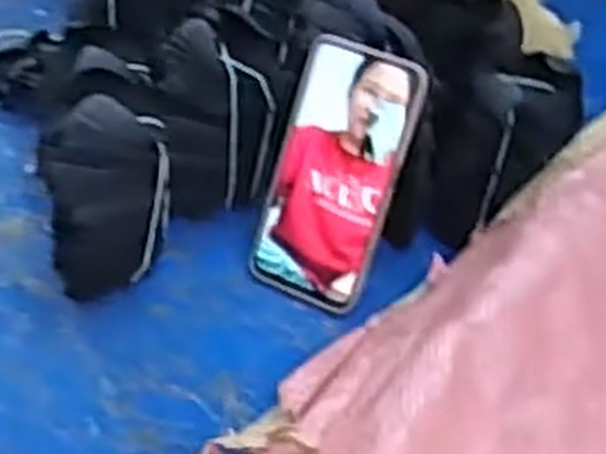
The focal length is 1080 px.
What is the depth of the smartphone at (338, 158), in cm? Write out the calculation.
Edges: (375, 49), (293, 297)
Real size parallel to the image plane ≈ 16.9 cm
Size in pixels = √((375 − 293)² + (297 − 49)²) = 261 px
Distance from the camera = focal length × real size ÷ size in pixels = 1080 × 16.9 ÷ 261 = 69.9 cm
